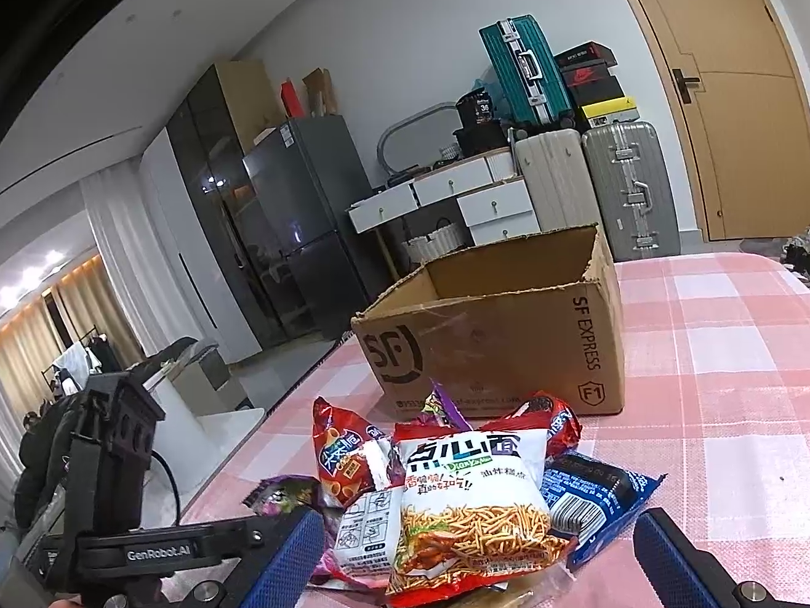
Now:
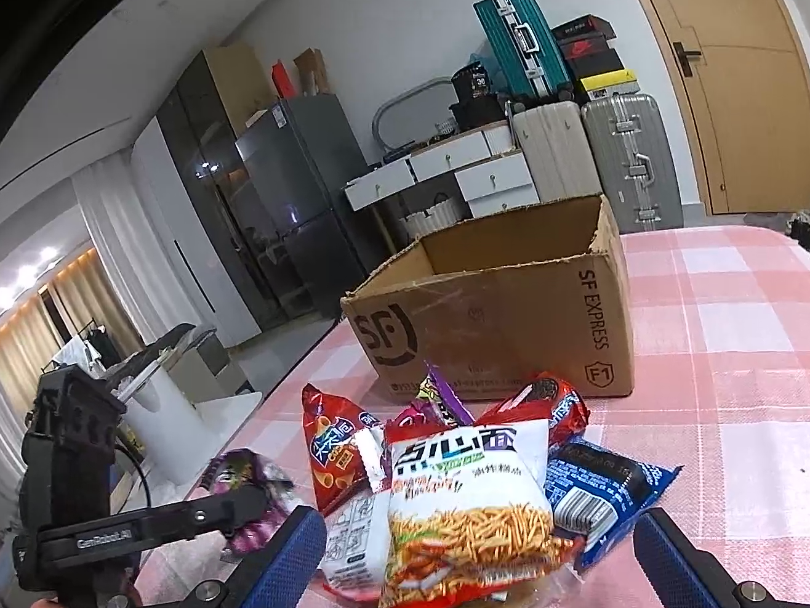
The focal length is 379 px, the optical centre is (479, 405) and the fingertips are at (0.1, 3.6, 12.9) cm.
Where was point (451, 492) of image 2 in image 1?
[462, 490]
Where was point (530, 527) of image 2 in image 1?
[532, 525]
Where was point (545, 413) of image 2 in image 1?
[545, 423]
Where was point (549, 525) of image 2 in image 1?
[547, 524]
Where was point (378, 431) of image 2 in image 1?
[385, 443]
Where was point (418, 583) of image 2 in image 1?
[425, 572]
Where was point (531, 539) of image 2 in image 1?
[533, 536]
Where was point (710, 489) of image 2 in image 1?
[694, 496]
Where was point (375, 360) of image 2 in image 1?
[382, 378]
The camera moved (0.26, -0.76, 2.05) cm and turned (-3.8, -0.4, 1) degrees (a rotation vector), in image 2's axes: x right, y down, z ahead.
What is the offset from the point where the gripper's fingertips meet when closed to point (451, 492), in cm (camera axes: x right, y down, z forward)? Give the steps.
In image 1: (462, 490)
Lens distortion: small
Without the rotation = (462, 490) rotated by (3.8, 0.4, -1) degrees = (466, 464)
Disparity in y = 464 - 492 = -28 px
Pixels from centre = 464 - 405 = 59 px
Depth = (focal length * move down - pixels from centre * move ahead) / disparity = (379 * (-0.76) - 59 * 2.05) / (-28) = (-288.04 - 120.95) / (-28) = -408.99 / (-28) = 14.6 cm
Right of the camera = (x - centre x) * depth / focal length = (451 - 479) * 14.6 / 379 = -1.1 cm
Down from the camera = (y - centre y) * depth / focal length = (492 - 405) * 14.6 / 379 = 3.4 cm
From the fingertips = (right, down, depth) - fingertips = (-1.1, 3.4, 14.6) - (0.1, 3.6, 12.9) = (-1.2, -0.2, 1.7) cm
If I closed now, would that point be between the fingertips? no
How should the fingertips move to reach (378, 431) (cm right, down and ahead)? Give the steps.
In image 1: (385, 443)
Lens distortion: small
Without the rotation = (385, 443) rotated by (3.8, 0.4, -1) degrees = (389, 419)
Disparity in y = 419 - 431 = -12 px
Pixels from centre = 419 - 405 = 14 px
Depth = (focal length * move down - pixels from centre * move ahead) / disparity = (379 * (-0.76) - 14 * 2.05) / (-12) = (-288.04 - 28.7) / (-12) = -316.74 / (-12) = 26.4 cm
Right of the camera ~ -7.2 cm
Down from the camera ~ 1.9 cm
From the fingertips = (right, down, depth) - fingertips = (-7.2, 1.9, 26.4) - (0.1, 3.6, 12.9) = (-7.3, -1.7, 13.5) cm
If I closed now, would that point be between the fingertips? no
